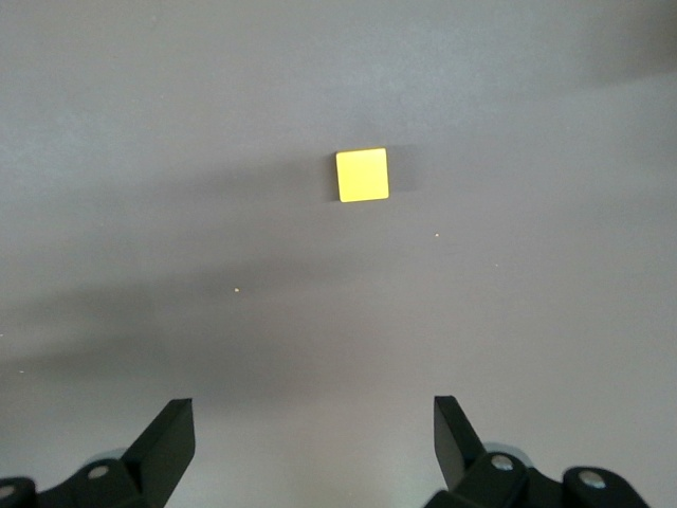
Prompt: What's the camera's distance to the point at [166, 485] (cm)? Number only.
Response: 12.4

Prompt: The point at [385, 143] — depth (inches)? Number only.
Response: 17.5

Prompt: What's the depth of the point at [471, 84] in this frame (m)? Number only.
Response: 0.424

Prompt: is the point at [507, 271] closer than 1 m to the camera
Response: Yes

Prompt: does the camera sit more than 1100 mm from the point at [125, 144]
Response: No

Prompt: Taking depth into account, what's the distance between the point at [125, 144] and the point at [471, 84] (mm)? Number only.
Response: 377

